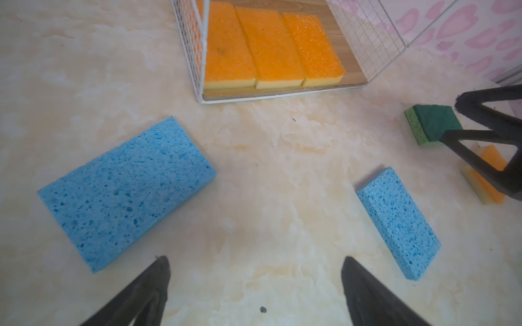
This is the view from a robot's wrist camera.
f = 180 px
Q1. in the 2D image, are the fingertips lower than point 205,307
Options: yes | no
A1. no

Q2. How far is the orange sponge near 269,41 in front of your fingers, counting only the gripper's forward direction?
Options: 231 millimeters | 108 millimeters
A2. 231 millimeters

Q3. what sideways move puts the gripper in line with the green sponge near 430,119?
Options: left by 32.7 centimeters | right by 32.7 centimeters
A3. right by 32.7 centimeters

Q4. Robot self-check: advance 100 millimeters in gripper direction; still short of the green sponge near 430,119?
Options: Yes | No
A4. Yes

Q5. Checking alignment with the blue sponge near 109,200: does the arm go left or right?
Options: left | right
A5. left

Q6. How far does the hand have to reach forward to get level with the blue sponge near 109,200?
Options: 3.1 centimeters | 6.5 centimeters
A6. 6.5 centimeters

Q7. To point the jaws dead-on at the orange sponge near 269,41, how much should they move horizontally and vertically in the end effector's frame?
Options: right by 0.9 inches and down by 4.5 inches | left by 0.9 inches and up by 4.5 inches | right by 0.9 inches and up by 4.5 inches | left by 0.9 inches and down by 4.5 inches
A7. right by 0.9 inches and up by 4.5 inches

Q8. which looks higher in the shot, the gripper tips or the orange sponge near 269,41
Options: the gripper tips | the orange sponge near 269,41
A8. the orange sponge near 269,41

